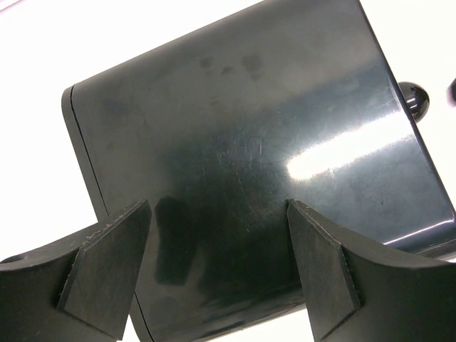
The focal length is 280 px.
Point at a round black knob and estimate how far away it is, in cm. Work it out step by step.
Location: (415, 95)
Endpoints: (410, 82), (424, 114)
Span in the image = √((424 − 410)² + (114 − 82)²) = 35 px
Real span ≈ 2.2 cm
Depth = focal length × real span ÷ span in the image = 280 × 2.2 ÷ 35 = 17.6 cm
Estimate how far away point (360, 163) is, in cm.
15.0
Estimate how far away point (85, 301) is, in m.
0.08
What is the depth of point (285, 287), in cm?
15.3
